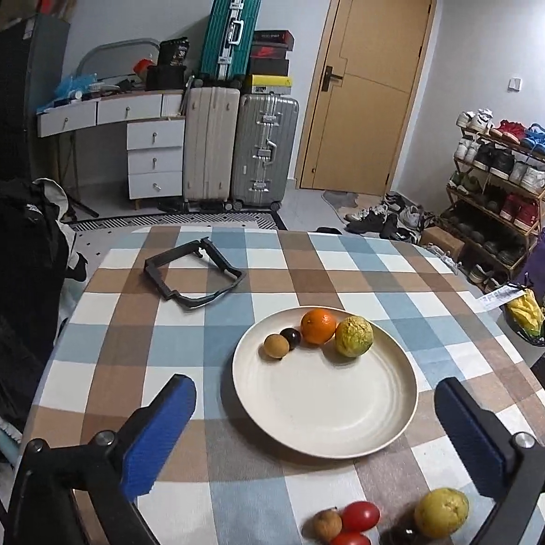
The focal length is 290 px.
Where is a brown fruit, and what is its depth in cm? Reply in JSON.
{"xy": [328, 525], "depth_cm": 16.6}
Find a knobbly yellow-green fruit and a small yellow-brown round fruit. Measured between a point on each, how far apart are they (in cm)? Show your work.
Knobbly yellow-green fruit: at (354, 337), depth ≈ 31.4 cm
Small yellow-brown round fruit: at (276, 347), depth ≈ 30.4 cm
Offset across the image ≈ 8.6 cm
Depth offset = 31.4 - 30.4 = 1.0 cm
Straight-line distance = sqrt(offset across the image^2 + depth offset^2) = sqrt(8.6^2 + 1.0^2) = 8.7 cm
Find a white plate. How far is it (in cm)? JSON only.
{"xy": [326, 405], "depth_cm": 28.1}
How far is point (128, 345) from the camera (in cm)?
28.5
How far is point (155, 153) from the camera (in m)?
1.33
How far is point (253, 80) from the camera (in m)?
1.34
